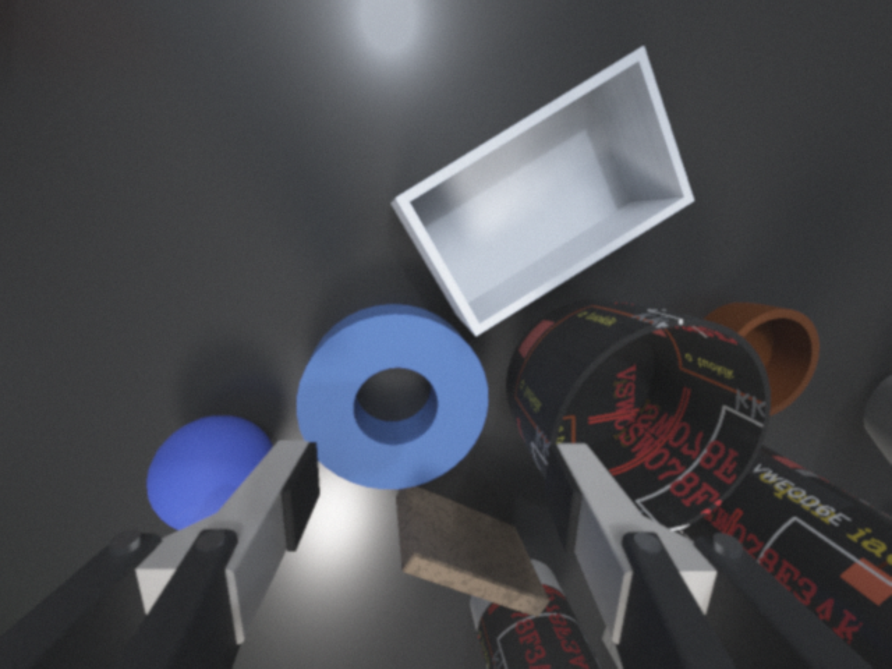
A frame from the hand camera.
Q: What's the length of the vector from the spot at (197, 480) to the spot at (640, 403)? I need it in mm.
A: 183
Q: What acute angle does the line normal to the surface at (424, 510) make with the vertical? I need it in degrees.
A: 90
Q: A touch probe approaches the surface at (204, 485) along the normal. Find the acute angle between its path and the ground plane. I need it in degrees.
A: 67
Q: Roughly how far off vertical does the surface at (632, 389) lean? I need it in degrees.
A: 90
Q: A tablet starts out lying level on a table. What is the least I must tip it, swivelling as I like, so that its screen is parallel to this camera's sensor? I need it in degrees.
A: 19
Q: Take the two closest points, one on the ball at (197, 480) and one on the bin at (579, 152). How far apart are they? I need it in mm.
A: 85
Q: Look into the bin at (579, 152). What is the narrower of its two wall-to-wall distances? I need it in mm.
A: 45
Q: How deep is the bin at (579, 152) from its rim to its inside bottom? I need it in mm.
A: 29
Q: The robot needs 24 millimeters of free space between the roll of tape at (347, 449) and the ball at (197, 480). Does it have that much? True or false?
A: false
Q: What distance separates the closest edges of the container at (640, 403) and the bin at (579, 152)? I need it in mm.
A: 18
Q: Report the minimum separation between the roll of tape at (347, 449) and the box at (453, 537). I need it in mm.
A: 10
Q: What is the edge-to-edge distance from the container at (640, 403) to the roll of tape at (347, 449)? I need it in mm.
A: 11
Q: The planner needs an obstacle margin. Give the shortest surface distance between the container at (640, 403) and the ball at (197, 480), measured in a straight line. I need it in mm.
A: 93
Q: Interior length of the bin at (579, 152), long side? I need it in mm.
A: 82
